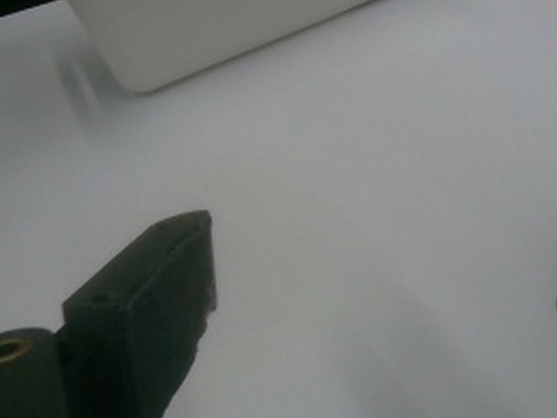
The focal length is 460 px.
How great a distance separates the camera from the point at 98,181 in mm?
293

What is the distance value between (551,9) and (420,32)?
101 mm

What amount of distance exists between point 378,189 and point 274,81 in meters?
0.128

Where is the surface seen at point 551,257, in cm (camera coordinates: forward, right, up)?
(18.9, 12.1, -2.2)

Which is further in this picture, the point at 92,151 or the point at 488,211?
the point at 92,151

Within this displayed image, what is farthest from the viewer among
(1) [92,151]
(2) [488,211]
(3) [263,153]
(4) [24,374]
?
(1) [92,151]

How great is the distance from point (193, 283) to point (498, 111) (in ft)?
0.770

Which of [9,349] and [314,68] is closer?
[9,349]

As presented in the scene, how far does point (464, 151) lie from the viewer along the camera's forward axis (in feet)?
0.798

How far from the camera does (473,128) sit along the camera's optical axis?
25.3 cm

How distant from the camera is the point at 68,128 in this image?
0.338 m

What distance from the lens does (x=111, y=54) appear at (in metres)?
0.316

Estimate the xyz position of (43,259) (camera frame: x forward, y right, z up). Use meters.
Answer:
(0.261, -0.121, -0.027)

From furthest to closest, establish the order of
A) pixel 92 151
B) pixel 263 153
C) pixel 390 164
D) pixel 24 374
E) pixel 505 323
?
pixel 92 151 > pixel 263 153 > pixel 390 164 > pixel 505 323 > pixel 24 374

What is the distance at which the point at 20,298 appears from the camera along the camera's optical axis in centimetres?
24.7

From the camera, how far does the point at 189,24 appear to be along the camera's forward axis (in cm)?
31.8

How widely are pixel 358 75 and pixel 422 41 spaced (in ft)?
0.192

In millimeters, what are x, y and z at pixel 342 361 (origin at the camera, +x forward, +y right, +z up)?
(183, 26, -61)

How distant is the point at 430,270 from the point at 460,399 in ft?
0.186

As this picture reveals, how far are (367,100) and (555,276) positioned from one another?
0.516 feet

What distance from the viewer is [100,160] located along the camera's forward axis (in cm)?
30.7

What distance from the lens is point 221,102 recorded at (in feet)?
1.050

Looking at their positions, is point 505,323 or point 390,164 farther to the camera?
point 390,164
